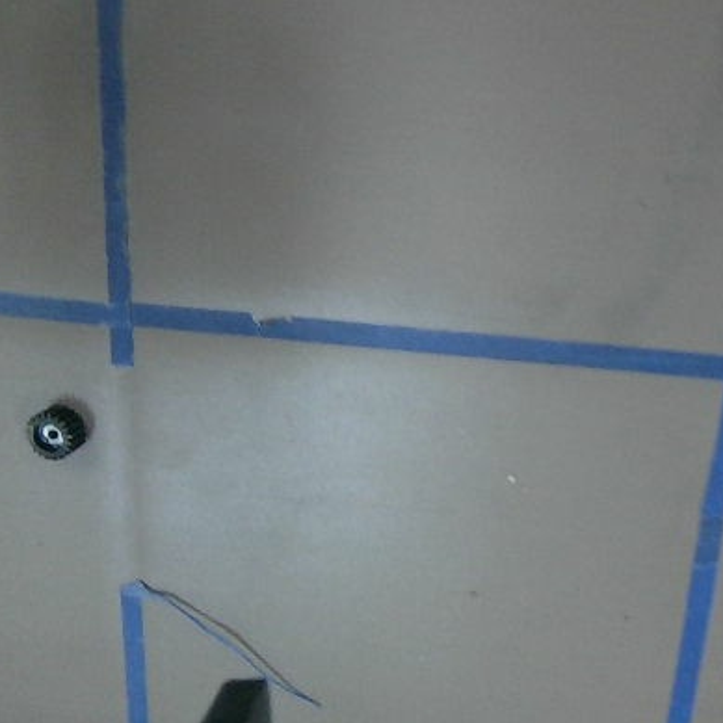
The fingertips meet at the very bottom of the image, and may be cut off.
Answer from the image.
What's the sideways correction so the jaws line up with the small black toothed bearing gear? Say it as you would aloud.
left: eighteen centimetres
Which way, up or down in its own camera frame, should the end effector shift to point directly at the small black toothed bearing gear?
up
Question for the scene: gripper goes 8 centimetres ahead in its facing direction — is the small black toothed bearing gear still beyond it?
yes
